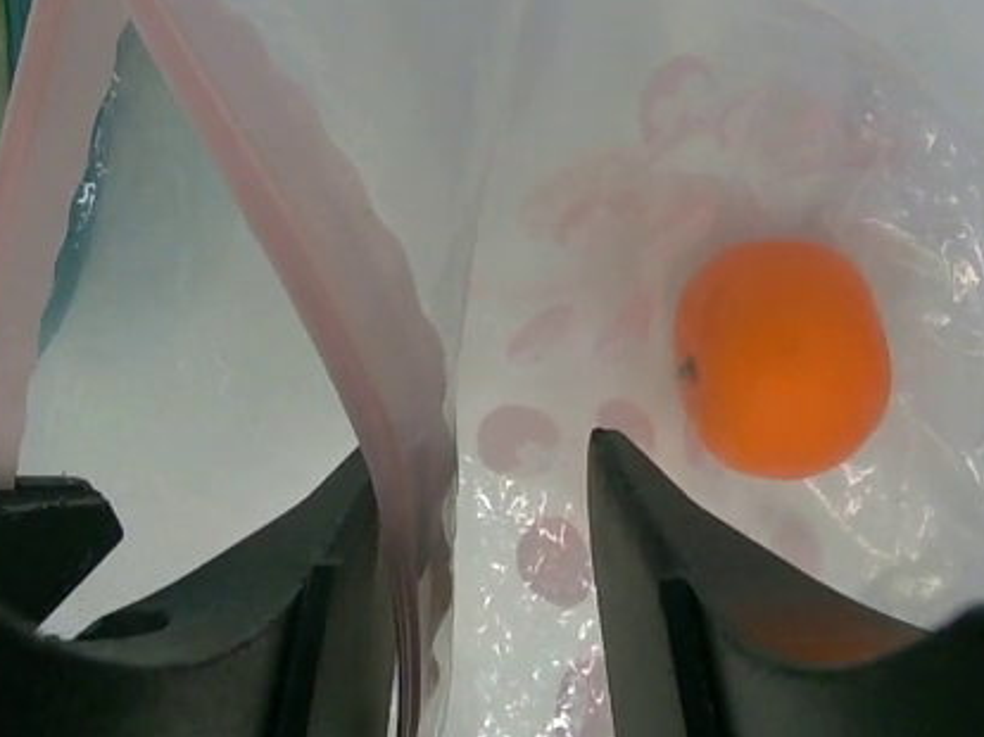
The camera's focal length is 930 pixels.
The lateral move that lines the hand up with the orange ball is 8.7 cm to the right.
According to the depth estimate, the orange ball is 28.2 cm from the camera.
